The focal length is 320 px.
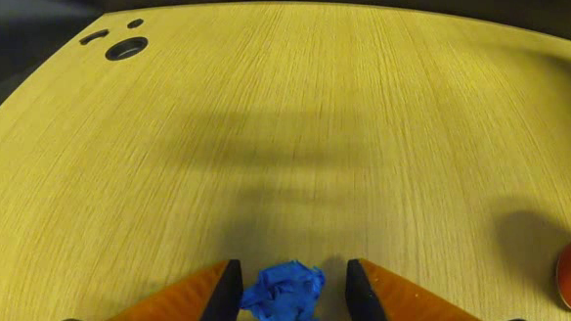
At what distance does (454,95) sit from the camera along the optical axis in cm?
25.0

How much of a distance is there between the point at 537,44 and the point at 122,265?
22.34 inches

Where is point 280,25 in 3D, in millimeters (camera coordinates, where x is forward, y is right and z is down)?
(338, -7, -179)

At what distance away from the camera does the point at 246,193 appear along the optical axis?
0.626 ft

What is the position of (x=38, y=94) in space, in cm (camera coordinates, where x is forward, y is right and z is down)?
(27.4, -28.9, -7.9)

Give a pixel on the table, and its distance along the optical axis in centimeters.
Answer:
(291, 107), 24.2 centimeters

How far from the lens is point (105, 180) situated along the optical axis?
0.644 ft

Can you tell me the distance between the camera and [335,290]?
151 mm

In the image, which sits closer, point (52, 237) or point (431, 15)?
point (52, 237)

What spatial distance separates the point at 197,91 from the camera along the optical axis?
25.9 centimetres

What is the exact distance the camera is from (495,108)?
0.238 meters

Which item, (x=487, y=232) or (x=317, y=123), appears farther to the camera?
(x=317, y=123)

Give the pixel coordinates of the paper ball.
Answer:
(283, 296)

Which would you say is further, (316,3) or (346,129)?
(316,3)

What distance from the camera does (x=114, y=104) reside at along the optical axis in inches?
9.95

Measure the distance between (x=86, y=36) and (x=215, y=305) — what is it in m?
0.454

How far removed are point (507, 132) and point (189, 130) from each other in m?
0.262

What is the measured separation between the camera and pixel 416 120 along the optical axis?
0.752 feet

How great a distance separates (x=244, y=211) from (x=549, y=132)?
28.1 centimetres
